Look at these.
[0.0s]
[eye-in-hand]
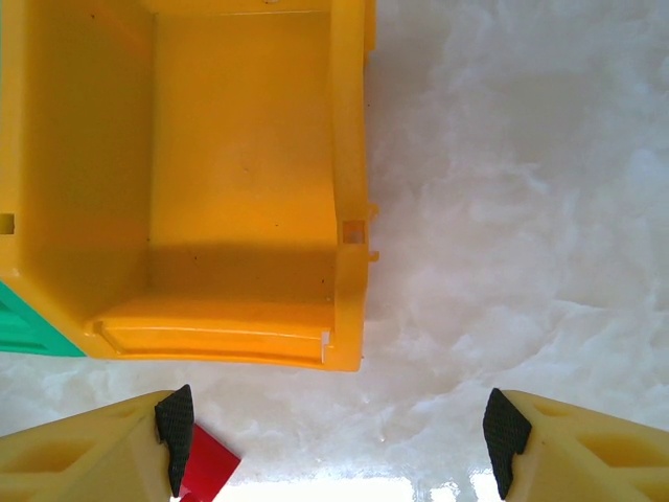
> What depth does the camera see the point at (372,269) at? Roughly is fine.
201 millimeters
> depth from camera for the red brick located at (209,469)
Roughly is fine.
198 millimeters
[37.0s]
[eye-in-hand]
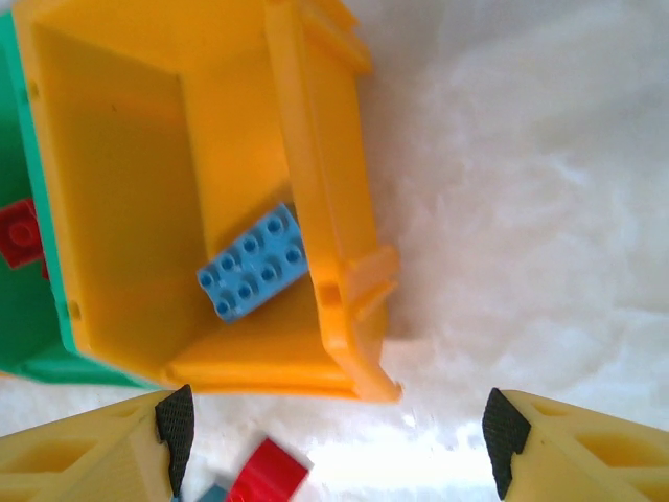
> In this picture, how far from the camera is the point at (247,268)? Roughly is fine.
199 millimeters
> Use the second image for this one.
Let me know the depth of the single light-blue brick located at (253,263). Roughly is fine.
197 millimeters
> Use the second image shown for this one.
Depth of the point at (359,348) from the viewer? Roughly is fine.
133 millimeters
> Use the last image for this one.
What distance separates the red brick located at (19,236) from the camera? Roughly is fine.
231 millimeters
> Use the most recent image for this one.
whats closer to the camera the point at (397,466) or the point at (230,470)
the point at (397,466)
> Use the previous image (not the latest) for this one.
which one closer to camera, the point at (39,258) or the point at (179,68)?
the point at (39,258)
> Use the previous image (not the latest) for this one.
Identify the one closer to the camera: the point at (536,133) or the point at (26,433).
the point at (26,433)
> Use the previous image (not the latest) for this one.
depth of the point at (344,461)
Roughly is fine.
203 millimeters
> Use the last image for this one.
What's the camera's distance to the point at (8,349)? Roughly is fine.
243 millimeters
